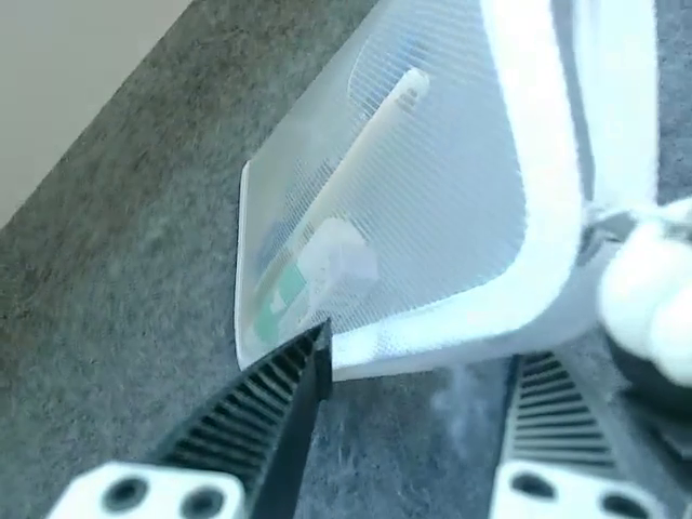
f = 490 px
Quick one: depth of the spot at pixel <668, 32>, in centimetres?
24.7cm.
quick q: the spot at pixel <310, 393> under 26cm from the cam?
Yes.
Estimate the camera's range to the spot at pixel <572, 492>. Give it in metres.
0.070m.
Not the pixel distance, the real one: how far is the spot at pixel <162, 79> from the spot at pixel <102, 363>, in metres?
0.202m.
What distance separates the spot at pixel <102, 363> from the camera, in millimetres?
291mm.
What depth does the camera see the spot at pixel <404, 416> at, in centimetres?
22.7cm.
